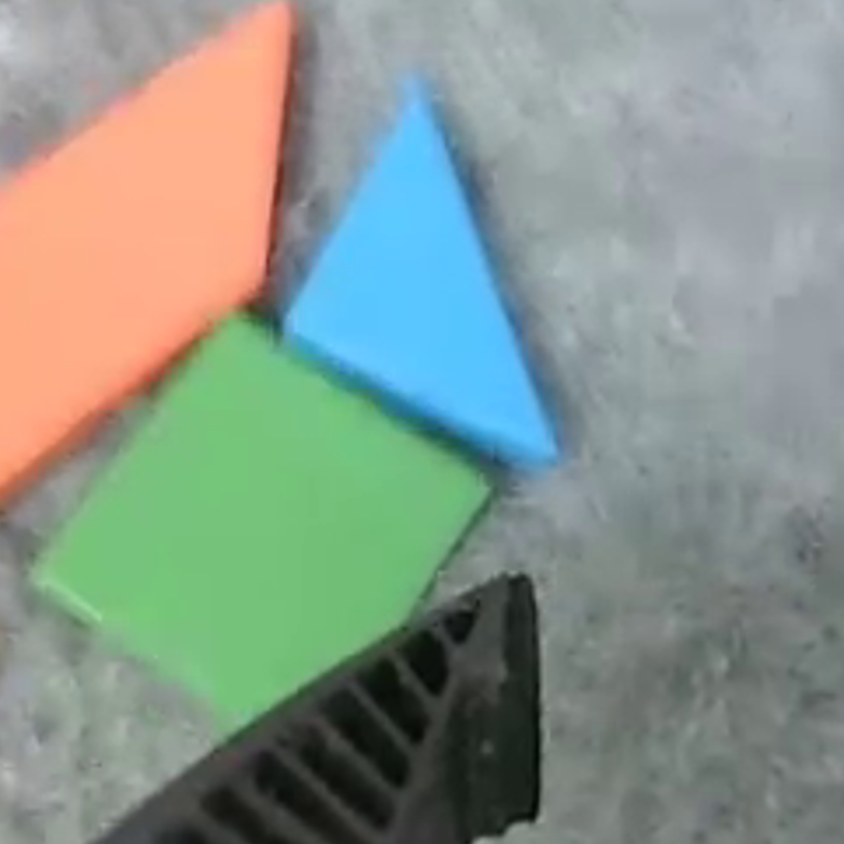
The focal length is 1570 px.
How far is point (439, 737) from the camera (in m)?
0.108
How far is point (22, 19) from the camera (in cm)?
18.9
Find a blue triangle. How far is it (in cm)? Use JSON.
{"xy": [411, 288], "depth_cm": 18.1}
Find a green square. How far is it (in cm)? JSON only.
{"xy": [260, 513], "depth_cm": 17.2}
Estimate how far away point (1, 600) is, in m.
0.173
